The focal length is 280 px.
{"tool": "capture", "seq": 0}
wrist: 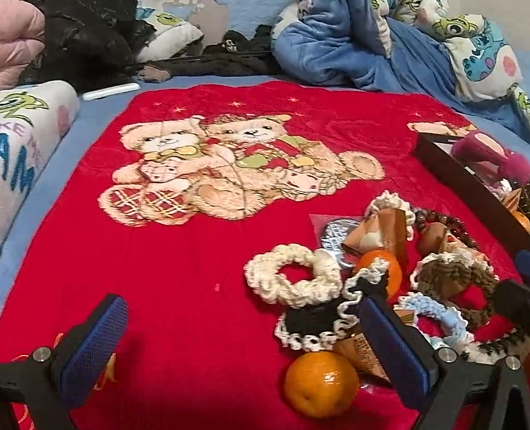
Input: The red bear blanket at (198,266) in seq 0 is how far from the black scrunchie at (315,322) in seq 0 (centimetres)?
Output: 9.2 cm
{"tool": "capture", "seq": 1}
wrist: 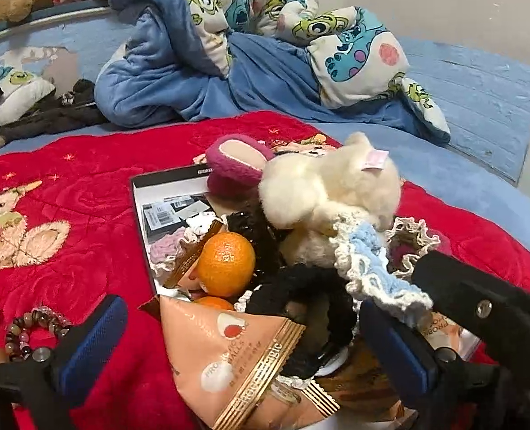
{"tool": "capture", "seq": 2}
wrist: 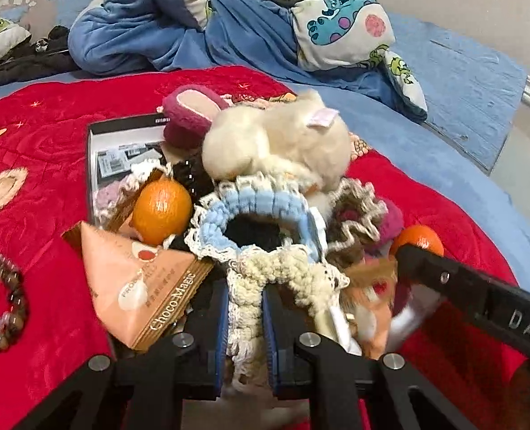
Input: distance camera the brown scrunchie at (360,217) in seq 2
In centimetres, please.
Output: 14.2 cm
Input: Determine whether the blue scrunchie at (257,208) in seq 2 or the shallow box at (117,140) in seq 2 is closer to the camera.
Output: The blue scrunchie
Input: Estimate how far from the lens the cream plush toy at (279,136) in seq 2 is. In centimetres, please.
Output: 14.1 cm
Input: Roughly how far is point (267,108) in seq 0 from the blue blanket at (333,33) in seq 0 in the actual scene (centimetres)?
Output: 46.3 cm
